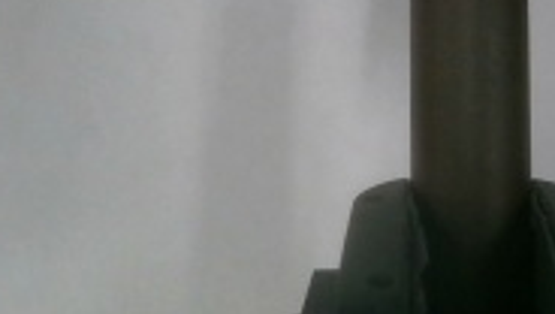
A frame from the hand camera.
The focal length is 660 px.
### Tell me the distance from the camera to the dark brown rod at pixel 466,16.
80 mm

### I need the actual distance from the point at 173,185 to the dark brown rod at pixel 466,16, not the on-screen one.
105 mm

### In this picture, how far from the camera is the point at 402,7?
174 mm

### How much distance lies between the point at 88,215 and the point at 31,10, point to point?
54 mm

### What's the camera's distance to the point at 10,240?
171 mm

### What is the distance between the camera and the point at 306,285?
163 mm

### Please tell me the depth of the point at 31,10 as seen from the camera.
181 mm

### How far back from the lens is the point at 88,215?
171 mm

